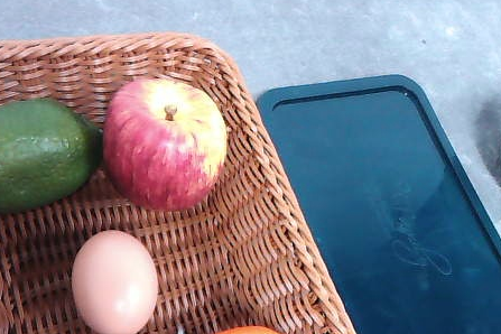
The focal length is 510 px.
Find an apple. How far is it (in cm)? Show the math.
Position in the image: (165, 127)
Endpoints: (162, 208), (167, 80)
Span in pixels = sqrt((167 - 162)^2 + (208 - 80)^2) = 128 px
True span ≈ 7.5 cm
Distance from the camera = focal length * true span / span in pixels = 510 * 7.5 / 128 = 29.9 cm
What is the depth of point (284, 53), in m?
0.436
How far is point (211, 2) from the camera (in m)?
0.433
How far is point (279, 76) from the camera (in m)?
0.423
